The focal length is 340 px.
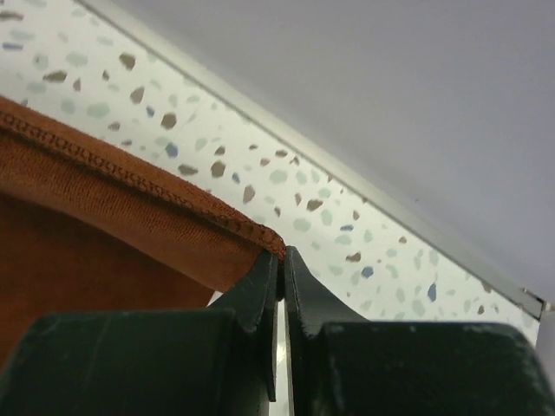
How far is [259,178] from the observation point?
36.8cm

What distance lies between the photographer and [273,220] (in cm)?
36.1

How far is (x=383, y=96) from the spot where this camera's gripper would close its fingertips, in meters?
0.23

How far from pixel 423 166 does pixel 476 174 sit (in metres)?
0.05

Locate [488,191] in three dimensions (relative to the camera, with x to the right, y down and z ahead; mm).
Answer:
(211, -22, 349)

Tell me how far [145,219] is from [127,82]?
0.26 metres

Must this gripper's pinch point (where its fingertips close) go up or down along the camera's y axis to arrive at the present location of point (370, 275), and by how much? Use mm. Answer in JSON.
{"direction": "down", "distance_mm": 51}

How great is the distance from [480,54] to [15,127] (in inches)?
11.12

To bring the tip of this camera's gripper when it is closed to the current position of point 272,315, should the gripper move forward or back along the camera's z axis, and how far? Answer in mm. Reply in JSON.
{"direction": "back", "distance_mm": 74}

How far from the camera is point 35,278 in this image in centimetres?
30.5

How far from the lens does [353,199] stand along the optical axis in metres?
0.40

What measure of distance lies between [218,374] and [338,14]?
296 mm

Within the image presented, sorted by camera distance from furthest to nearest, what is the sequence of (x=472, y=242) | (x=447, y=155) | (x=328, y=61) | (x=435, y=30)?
(x=472, y=242) → (x=447, y=155) → (x=328, y=61) → (x=435, y=30)

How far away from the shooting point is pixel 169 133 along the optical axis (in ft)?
1.14

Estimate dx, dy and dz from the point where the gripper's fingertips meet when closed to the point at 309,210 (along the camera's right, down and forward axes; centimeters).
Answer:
(2.9, -2.1, 22.8)

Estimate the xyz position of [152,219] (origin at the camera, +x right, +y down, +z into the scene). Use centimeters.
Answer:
(-5.8, 0.3, 14.9)

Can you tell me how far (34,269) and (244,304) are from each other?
31.2cm

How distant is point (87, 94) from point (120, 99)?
0.03 m

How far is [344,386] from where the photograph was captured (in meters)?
0.03

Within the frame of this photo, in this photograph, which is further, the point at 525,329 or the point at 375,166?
the point at 525,329

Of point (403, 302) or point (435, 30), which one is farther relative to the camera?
point (403, 302)

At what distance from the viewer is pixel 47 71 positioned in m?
0.33

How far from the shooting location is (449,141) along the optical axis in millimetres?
320

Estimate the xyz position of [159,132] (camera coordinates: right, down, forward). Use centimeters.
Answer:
(-12.7, -8.3, 34.6)

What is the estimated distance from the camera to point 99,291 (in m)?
0.31

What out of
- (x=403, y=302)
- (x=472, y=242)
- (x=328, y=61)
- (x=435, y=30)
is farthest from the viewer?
(x=472, y=242)

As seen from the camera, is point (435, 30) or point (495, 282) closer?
point (435, 30)
